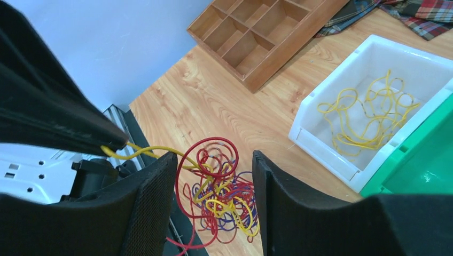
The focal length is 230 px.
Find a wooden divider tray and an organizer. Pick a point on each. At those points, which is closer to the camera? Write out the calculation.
Wooden divider tray: pixel (252, 32), depth ≈ 46.1 cm
Organizer: pixel (423, 69), depth ≈ 28.5 cm
Depths: 28.5 < 46.1
Answer: organizer
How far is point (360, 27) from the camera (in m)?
0.428
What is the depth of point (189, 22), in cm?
60.0
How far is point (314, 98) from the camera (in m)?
0.312
